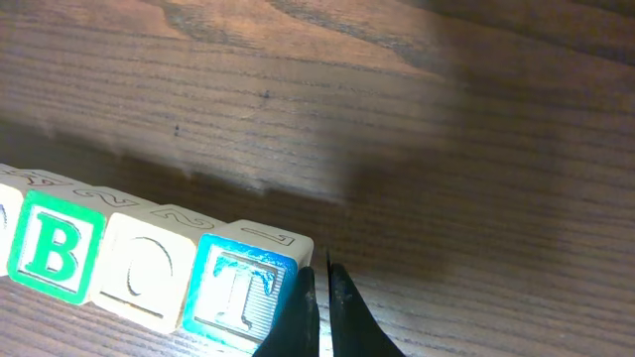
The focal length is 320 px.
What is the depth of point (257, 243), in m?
0.095
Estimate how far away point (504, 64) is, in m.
0.109
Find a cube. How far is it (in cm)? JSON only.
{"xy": [66, 212], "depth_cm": 9.9}
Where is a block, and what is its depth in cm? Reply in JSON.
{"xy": [153, 234], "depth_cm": 9.5}
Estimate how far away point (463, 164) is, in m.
0.111
